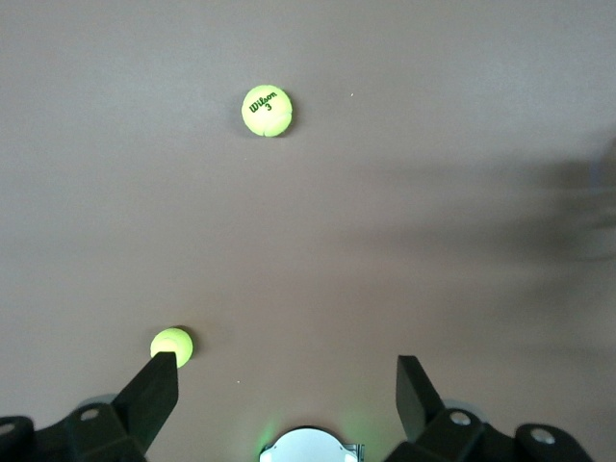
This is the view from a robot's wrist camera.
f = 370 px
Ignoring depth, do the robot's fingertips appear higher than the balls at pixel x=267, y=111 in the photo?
no
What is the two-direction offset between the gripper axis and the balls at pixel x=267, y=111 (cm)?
left: 4.8 centimeters, up: 19.6 centimeters
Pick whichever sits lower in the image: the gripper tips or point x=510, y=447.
point x=510, y=447
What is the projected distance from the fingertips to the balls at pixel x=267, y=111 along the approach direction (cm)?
34.5 centimeters
